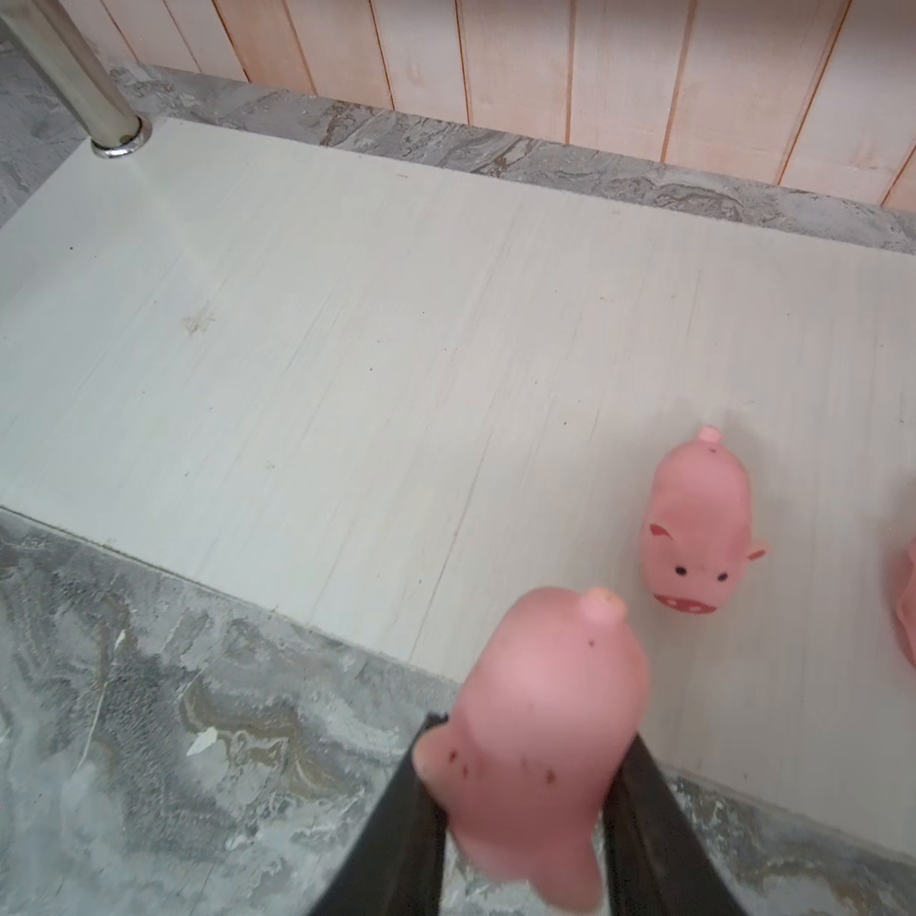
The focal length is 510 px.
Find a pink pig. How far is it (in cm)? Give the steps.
Location: (517, 765)
Opposite edges: (450, 716), (622, 757)
Span in the image = sqrt((622 - 450)^2 + (757 - 716)^2) = 177 px
Actual span ≈ 2.6 cm
Distance from the camera = focal length * actual span / span in the image = 510 * 2.6 / 177 = 7.5 cm
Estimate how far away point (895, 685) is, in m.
0.149
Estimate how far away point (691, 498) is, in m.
0.148
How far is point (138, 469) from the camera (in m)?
0.194
